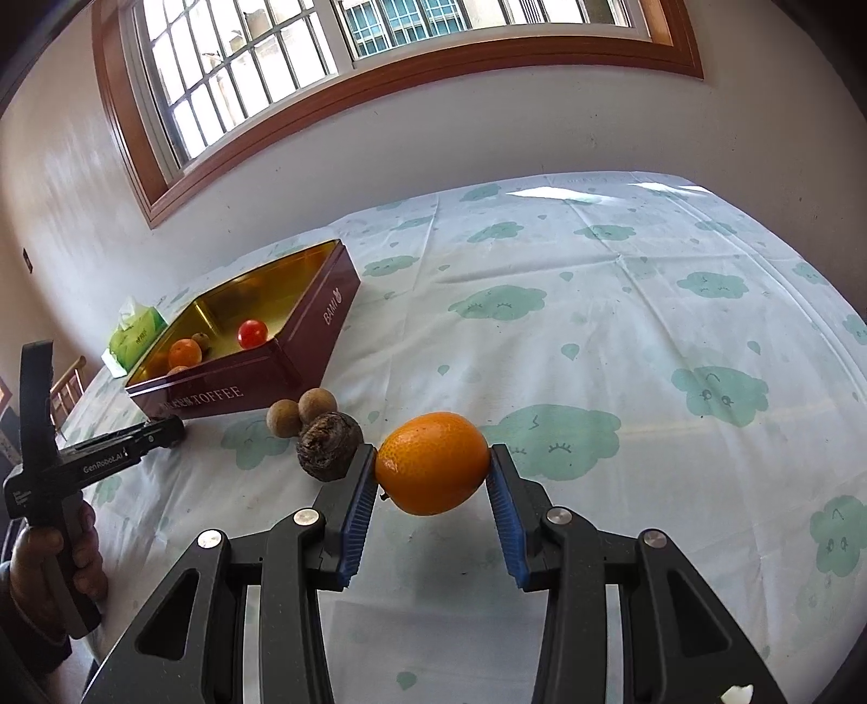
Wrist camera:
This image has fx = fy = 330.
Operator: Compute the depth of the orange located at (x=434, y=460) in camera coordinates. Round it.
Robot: Maybe 10 cm.
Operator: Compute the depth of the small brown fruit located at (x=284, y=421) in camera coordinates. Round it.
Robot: Maybe 18 cm.
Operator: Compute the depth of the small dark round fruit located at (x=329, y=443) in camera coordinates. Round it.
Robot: Maybe 15 cm.
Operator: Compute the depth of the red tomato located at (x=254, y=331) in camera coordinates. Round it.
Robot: Maybe 28 cm.
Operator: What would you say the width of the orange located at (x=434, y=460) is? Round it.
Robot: Close to 4 cm.
